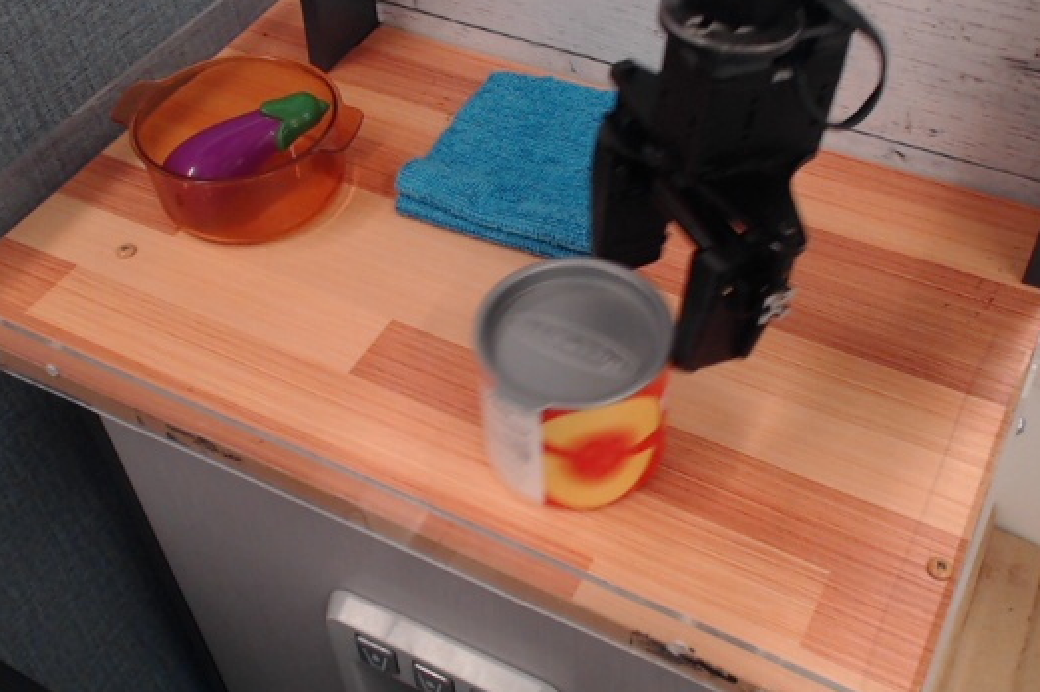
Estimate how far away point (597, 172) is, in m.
0.403
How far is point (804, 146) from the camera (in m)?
0.365
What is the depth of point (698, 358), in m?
0.372
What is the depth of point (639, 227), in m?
0.416
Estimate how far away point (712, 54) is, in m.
0.329
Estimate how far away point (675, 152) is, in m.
0.359
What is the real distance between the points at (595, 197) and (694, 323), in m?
0.067
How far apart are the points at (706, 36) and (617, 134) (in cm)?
7.4
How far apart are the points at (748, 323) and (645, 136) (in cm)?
7.0
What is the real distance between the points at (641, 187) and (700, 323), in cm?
6.4
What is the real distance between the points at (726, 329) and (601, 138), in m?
0.075
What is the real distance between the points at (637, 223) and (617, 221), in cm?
0.9
